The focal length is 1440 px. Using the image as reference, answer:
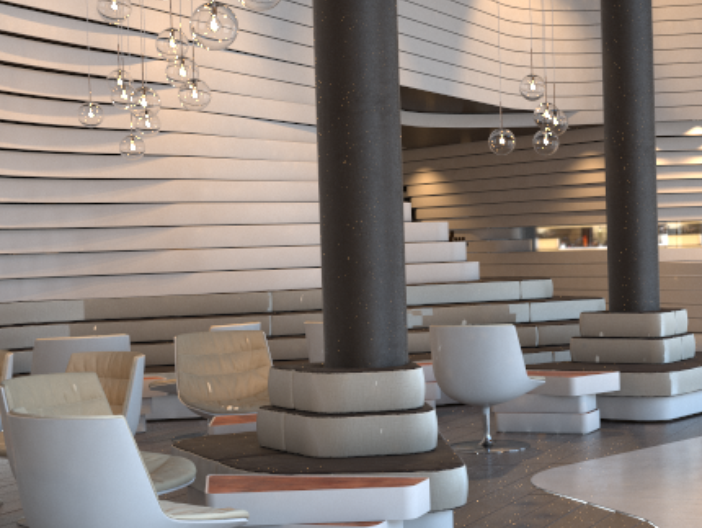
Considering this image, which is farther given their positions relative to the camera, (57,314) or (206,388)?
(57,314)

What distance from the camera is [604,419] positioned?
974 cm

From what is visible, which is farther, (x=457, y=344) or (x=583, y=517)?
(x=457, y=344)

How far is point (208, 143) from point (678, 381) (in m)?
4.29

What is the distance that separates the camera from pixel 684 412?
9.64m

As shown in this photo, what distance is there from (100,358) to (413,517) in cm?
254

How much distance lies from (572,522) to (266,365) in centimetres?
283

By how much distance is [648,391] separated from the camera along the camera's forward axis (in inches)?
371

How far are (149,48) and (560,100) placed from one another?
8.27 meters

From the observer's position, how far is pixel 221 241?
37.7 feet

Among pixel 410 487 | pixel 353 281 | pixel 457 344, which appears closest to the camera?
pixel 410 487

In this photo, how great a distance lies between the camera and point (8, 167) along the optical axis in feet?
33.7

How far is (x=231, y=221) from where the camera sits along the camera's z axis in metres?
11.6

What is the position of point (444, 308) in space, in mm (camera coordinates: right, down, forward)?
(771, 361, 11750)

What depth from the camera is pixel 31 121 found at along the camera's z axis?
33.5 ft

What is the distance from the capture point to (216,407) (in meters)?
8.05

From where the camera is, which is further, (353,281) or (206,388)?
(206,388)

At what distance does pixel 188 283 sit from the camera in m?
11.4

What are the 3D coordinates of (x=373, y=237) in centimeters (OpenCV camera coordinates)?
(10, -11, 628)

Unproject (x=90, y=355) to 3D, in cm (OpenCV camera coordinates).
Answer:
(-128, 45, 727)

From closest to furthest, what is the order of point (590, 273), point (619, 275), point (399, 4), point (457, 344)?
point (457, 344) → point (619, 275) → point (399, 4) → point (590, 273)

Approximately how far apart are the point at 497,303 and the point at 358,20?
597cm

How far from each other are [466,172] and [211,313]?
10.4 m
